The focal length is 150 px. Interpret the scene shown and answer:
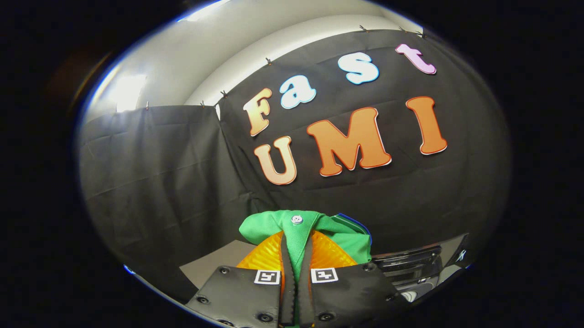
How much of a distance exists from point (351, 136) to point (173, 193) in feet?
3.867

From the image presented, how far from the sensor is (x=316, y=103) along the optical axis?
2.452ft

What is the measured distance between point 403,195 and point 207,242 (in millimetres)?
1266

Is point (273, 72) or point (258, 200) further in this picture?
point (258, 200)

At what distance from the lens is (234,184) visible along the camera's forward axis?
1.133 metres

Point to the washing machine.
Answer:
[411,266]

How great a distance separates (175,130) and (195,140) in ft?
0.689

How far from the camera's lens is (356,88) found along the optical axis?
0.605 metres

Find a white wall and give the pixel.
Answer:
(227, 50)

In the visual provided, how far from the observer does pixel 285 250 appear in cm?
9.9

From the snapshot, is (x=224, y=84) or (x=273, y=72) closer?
(x=273, y=72)

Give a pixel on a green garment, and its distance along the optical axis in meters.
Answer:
(299, 236), 0.118 meters

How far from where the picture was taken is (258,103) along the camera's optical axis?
0.989 meters

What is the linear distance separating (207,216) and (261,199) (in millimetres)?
471

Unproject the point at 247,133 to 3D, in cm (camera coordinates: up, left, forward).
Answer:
(30.1, 38.3, 108.8)

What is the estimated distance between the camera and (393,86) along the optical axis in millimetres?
492

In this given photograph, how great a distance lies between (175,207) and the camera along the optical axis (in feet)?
2.266

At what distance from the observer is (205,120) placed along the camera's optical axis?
1.103 meters

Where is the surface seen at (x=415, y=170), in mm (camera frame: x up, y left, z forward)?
(-20, -568, 526)

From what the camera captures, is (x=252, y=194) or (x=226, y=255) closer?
(x=226, y=255)
